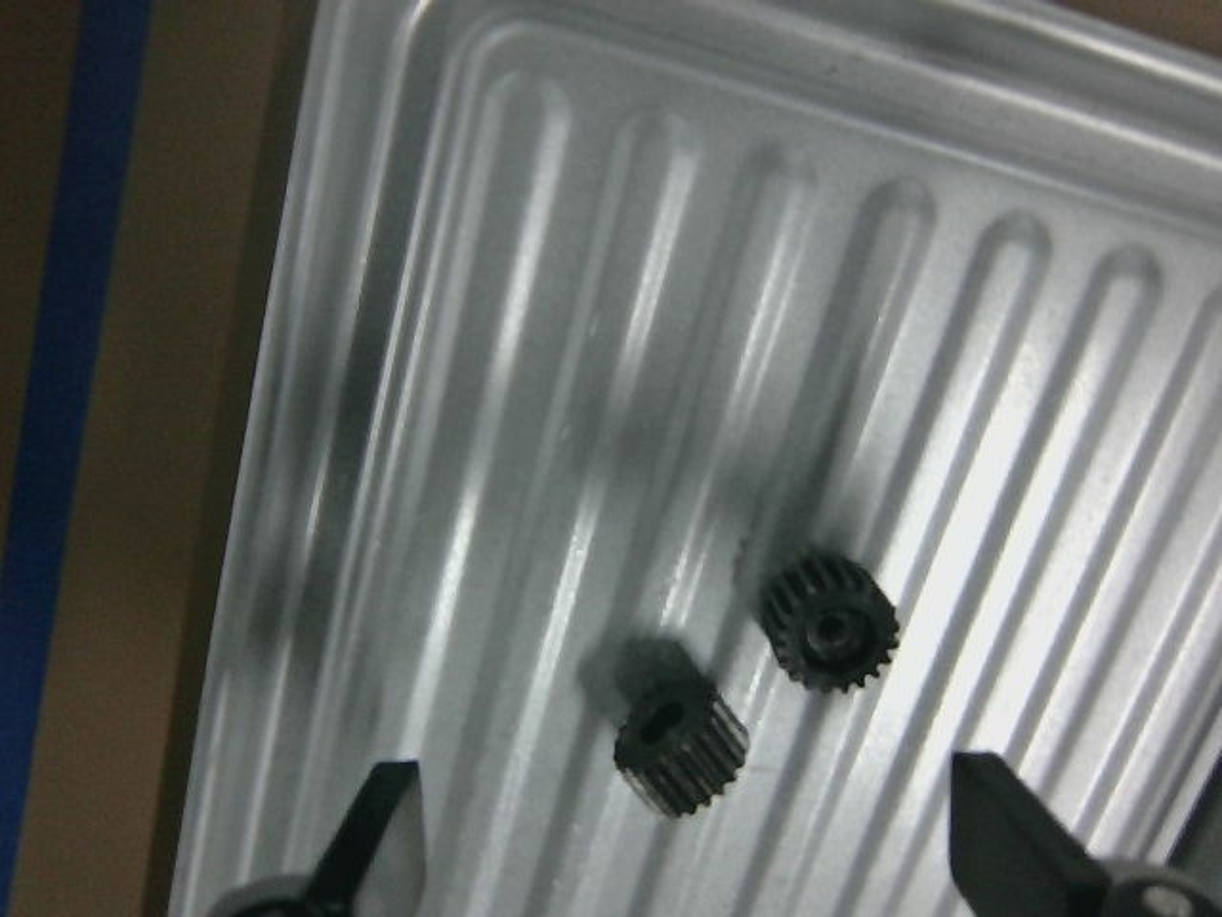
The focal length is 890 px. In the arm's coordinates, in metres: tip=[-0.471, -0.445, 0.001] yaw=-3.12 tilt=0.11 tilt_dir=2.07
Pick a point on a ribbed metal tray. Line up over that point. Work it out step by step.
Ribbed metal tray: at (480, 383)
Going straight down, the gripper lands at: (680, 778)
Gap right in the picture ≈ -0.031 m
Gap up in the picture ≈ 0.073 m
Picture right, in the arm's axes = (cos(yaw), sin(yaw)) = (cos(-3.12), sin(-3.12)) = (-1.000, -0.022)
Picture up, in the arm's axes = (-sin(yaw), cos(yaw)) = (0.022, -1.000)
Move = gap right · picture right + gap up · picture up = -0.031 · (-1.000, -0.022) + 0.073 · (0.022, -1.000) = (0.033, -0.072) m
Goal = tip + move = (-0.471, -0.445) + (0.033, -0.072) = (-0.438, -0.517) m
Length of the move = √(0.033² + (-0.072)²) = 0.079 m
Lined up to begin with (within 0.02 m)? 0.079 ≥ 0.02, so no
